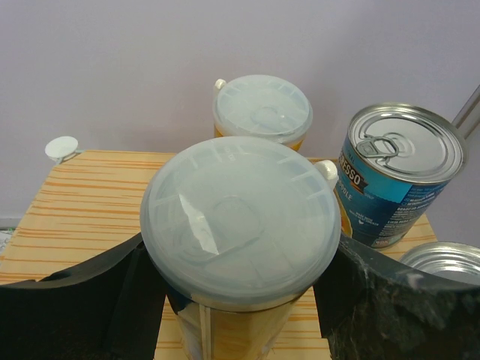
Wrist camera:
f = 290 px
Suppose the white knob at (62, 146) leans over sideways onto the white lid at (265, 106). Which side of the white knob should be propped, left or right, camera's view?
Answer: Right
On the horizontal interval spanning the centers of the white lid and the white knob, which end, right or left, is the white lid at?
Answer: Right
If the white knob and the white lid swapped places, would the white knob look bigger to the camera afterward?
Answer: Yes
